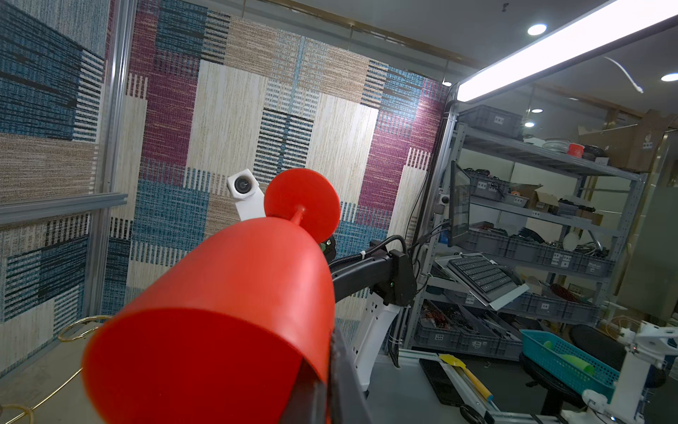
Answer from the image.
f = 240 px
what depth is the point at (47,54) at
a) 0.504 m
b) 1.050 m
a
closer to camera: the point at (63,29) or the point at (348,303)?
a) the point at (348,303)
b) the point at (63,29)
b
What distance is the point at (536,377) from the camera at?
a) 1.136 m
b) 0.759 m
a
